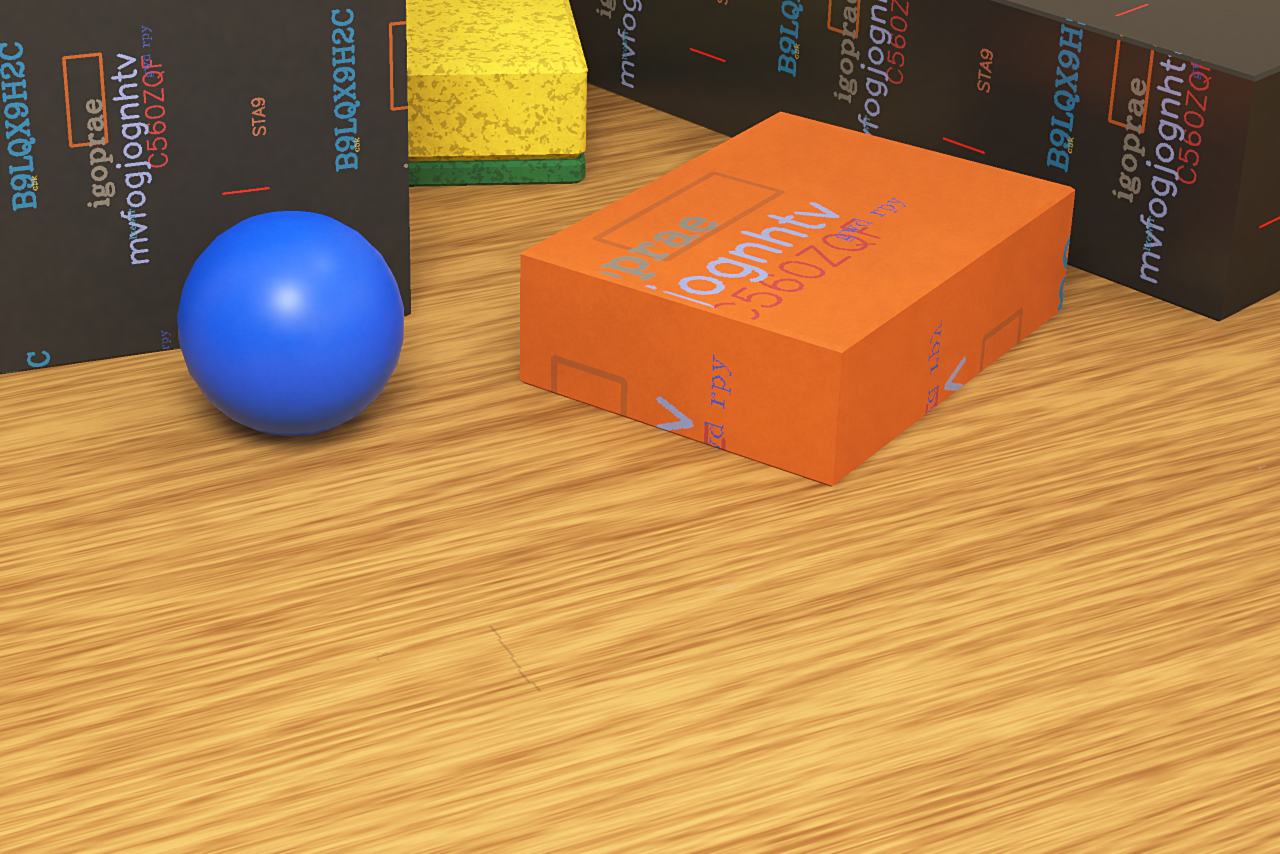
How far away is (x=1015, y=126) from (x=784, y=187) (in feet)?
0.22

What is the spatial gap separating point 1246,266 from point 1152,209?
0.02 meters

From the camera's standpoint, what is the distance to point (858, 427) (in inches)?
19.36

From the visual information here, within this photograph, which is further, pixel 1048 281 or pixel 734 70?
pixel 734 70

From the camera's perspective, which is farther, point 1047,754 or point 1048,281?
point 1048,281

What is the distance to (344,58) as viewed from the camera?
52.0cm

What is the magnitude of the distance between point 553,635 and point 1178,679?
0.344 feet

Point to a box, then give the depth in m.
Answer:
(795, 292), 0.497 m

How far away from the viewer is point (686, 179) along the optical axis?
54.6cm

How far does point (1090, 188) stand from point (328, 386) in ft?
0.61

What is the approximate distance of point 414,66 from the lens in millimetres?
601

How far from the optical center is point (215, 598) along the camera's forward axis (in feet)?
1.48

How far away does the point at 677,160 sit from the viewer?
634 mm

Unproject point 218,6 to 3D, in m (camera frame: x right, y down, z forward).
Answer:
(-0.081, -0.081, 0.505)

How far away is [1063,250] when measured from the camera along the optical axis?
553mm

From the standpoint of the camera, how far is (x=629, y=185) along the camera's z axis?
61.9 cm

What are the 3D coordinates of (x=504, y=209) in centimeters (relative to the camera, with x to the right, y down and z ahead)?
(-3.1, -5.0, 60.4)

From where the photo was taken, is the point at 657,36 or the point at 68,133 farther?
the point at 657,36
